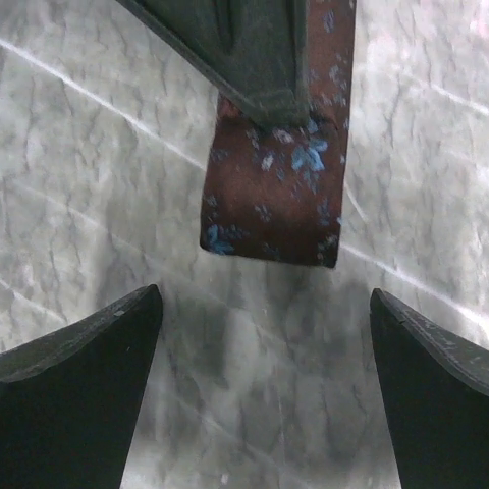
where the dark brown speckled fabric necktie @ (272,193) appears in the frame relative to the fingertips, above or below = above
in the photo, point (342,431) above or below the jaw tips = below
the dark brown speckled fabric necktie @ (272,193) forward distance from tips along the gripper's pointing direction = 1.9 centimetres
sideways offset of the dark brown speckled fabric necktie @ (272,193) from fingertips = 0.3 centimetres right
